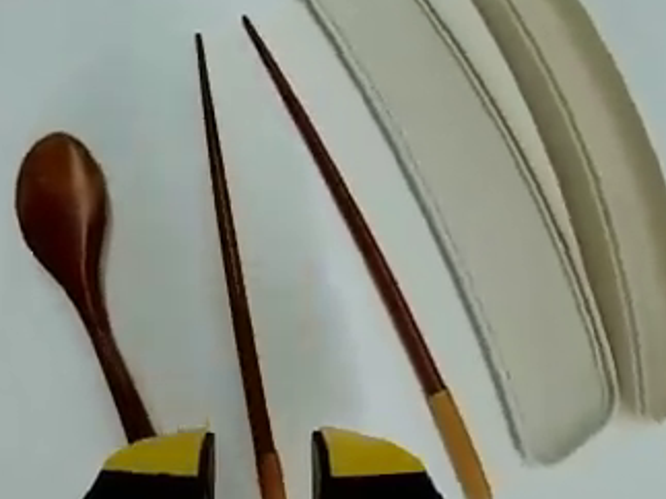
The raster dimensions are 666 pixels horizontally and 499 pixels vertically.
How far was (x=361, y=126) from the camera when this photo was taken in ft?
0.56

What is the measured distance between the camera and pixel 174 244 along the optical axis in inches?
5.99

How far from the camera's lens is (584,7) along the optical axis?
0.17 meters

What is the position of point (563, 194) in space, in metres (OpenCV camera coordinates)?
(0.105, -0.023, 0.176)

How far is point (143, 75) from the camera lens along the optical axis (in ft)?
0.53

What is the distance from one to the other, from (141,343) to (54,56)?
0.460 ft

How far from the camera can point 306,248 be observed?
0.520 ft

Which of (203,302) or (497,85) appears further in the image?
(497,85)

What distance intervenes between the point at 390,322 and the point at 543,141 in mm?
109

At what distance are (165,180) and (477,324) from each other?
132 mm

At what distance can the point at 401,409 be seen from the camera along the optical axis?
15.3 centimetres

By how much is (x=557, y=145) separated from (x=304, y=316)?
13.4 centimetres

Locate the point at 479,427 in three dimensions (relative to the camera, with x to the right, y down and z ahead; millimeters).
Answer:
(60, 69, 155)

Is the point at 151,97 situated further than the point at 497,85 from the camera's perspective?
No

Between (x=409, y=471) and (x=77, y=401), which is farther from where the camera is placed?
(x=77, y=401)

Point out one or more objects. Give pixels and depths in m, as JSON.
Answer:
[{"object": "lid", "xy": [460, 201], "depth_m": 0.169}, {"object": "spoon", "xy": [75, 252], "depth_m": 0.137}]

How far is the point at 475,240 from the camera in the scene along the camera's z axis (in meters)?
0.17

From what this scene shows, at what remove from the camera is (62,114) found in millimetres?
155
